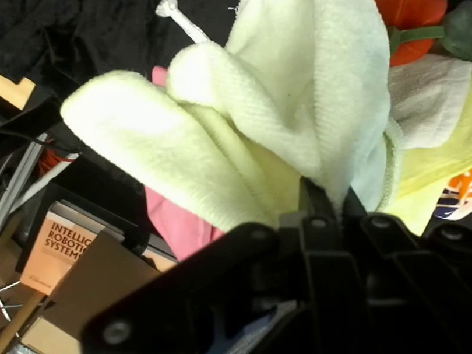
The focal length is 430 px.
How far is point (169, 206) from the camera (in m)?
0.455
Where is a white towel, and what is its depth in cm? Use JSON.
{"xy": [267, 114], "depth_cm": 16.3}
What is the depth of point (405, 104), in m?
0.388
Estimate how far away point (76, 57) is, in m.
0.463
